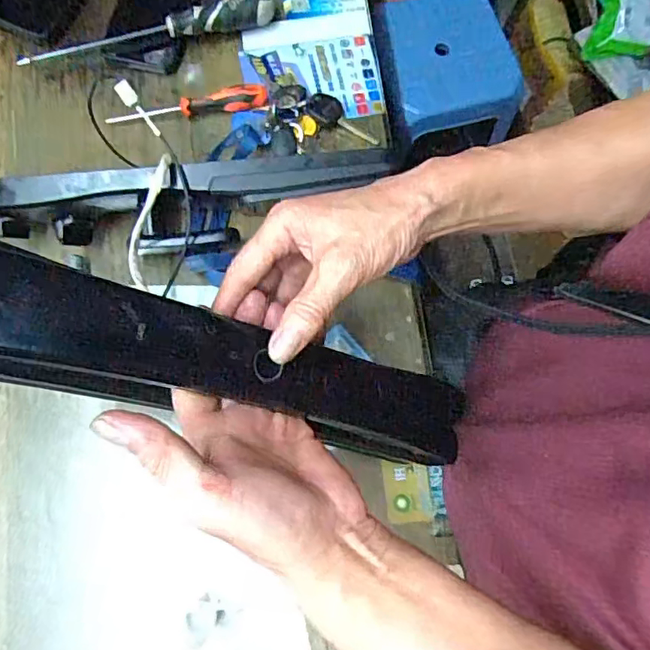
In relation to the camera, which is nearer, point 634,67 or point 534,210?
point 534,210

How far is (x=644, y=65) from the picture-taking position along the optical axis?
3.232ft

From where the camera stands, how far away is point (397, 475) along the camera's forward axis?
480 mm

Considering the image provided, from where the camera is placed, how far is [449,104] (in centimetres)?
100.6

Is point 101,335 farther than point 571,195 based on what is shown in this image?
No

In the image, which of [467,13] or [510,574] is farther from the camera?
[467,13]

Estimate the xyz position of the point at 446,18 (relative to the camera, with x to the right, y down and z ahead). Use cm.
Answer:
(22.5, -57.0, 104.7)

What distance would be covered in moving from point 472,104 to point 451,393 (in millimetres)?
743

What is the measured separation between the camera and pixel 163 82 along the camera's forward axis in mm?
570

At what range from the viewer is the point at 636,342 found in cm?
28.1

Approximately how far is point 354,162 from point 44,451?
1.171 feet

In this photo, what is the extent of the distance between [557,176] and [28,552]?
478 mm

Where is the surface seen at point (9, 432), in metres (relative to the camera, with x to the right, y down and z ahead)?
(-0.270, 0.092, 0.466)

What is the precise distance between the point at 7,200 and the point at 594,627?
0.498 meters

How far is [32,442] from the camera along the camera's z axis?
1.524 feet

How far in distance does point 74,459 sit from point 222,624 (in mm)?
182

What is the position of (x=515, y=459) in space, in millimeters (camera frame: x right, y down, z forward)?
(111, 78, 333)

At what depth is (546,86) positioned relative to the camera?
118.5 cm

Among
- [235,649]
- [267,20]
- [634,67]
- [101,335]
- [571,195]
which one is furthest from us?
[634,67]

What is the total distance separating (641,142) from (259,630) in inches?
17.06

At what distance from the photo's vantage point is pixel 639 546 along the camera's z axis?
250 millimetres

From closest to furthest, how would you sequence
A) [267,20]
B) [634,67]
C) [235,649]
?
[235,649] → [267,20] → [634,67]

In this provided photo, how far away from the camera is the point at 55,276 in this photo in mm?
294
